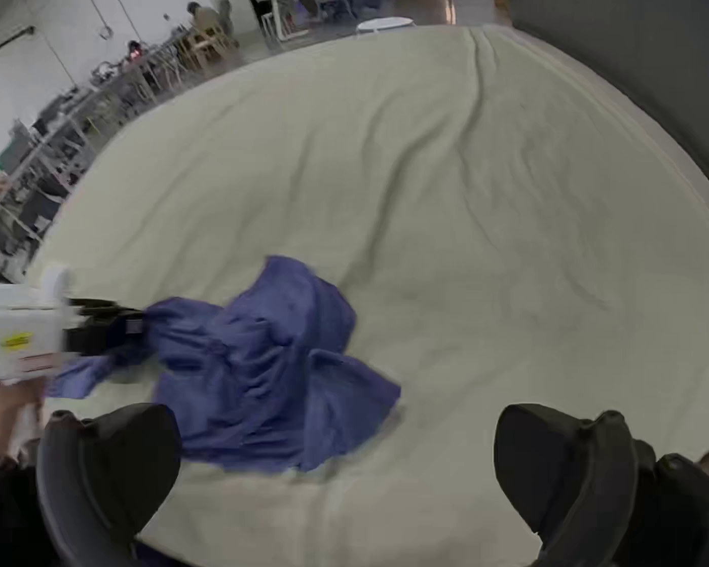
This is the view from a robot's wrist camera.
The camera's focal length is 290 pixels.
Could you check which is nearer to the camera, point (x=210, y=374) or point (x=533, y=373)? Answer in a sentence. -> Out of point (x=210, y=374) and point (x=533, y=373), closest to the camera is point (x=533, y=373).
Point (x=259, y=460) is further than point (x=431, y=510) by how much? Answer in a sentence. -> Relative to the camera, point (x=259, y=460) is deeper than point (x=431, y=510) by 3.6cm.
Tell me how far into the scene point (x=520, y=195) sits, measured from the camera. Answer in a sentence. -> Point (x=520, y=195) has a depth from the camera of 33.1cm.
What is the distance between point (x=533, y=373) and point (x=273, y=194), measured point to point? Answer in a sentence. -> A string stretched from point (x=533, y=373) to point (x=273, y=194) would measure 41.1cm.
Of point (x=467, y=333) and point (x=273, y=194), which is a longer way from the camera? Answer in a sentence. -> Comparing how far point (x=467, y=333) and point (x=273, y=194) are from the camera, the farther is point (x=273, y=194).
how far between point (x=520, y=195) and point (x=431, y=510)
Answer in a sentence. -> In the real scene, point (x=520, y=195) and point (x=431, y=510) are separated by 37.0cm, point to point.
